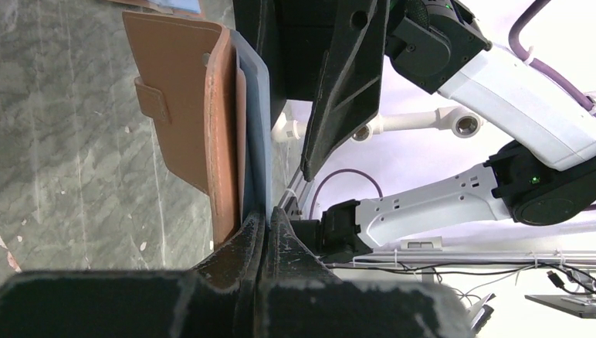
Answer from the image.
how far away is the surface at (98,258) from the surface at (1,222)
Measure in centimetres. It's about 6.8 centimetres.
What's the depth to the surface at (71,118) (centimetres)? 21.5 centimetres from the camera.
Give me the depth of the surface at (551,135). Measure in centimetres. Somewhere near 32.9 centimetres.
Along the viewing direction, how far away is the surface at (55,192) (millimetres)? I'd estimate 200 millimetres.
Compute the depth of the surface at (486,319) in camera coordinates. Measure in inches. Maybe 27.4 inches.
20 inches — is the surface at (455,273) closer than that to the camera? no
